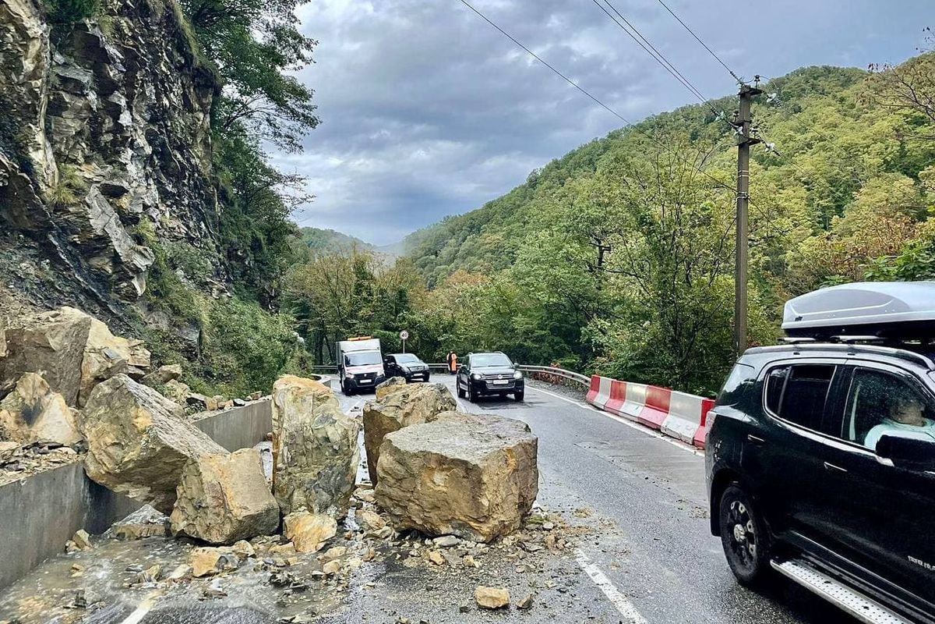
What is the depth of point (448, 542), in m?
6.391
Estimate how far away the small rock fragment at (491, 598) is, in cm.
493.0
